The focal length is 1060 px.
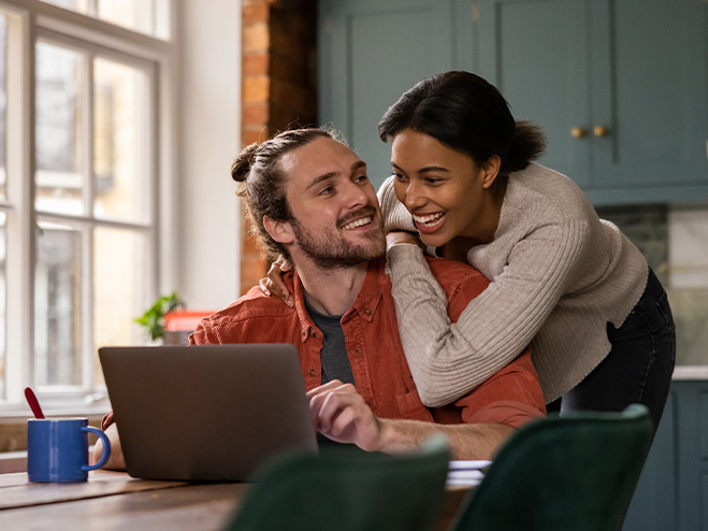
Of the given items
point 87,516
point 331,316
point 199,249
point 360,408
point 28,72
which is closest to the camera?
point 87,516

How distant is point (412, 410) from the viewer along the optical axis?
68.5 inches

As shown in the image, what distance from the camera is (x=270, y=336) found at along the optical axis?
189cm

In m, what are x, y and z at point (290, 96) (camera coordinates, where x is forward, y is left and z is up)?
(3.98, 0.24, 0.63)

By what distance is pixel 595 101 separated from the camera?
3.70 m

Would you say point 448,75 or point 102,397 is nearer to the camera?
point 448,75

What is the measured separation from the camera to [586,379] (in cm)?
229

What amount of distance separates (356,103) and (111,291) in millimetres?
1149

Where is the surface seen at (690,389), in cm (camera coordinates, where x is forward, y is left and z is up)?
(330, -106, -39)

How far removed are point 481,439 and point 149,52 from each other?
2782 millimetres

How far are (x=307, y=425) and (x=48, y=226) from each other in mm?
2430

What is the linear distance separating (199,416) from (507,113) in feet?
3.03

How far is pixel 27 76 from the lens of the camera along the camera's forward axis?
3325 mm

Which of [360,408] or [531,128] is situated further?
[531,128]

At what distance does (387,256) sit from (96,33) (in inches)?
82.4

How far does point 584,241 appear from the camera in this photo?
1857 mm

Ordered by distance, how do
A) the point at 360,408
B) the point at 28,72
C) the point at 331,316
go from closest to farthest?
the point at 360,408, the point at 331,316, the point at 28,72

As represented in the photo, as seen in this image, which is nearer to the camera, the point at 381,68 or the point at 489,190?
the point at 489,190

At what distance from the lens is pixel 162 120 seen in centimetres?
397

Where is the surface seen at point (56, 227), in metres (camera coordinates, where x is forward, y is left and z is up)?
(3.49, 0.97, 0.12)

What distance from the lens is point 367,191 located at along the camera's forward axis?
1.96m

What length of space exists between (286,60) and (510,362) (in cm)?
252

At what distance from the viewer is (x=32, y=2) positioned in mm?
3360
